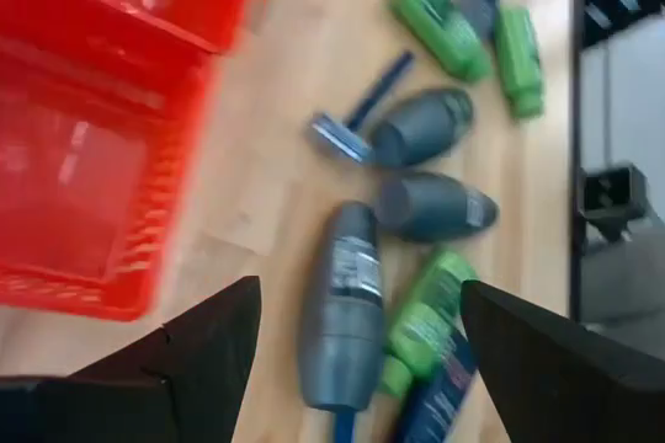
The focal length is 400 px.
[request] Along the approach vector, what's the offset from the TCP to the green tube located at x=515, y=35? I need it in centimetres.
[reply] roughly 28.2 cm
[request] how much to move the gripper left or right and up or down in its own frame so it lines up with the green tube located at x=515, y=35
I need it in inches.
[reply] 6.0 in to the right, 3.7 in up
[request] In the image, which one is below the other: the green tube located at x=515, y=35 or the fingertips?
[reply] the fingertips
